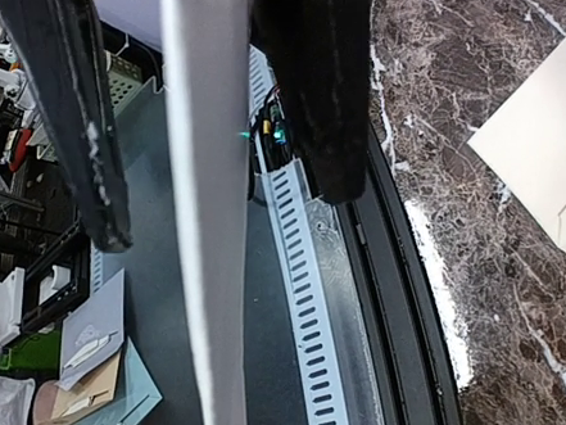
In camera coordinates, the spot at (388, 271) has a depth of 0.338m.
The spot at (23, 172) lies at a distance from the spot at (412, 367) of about 3.638m.
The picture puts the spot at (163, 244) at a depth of 0.542m.
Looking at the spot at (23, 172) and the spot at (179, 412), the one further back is the spot at (23, 172).
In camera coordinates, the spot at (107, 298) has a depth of 0.586m.
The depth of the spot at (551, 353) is 0.241m.
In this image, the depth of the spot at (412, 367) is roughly 0.300m.
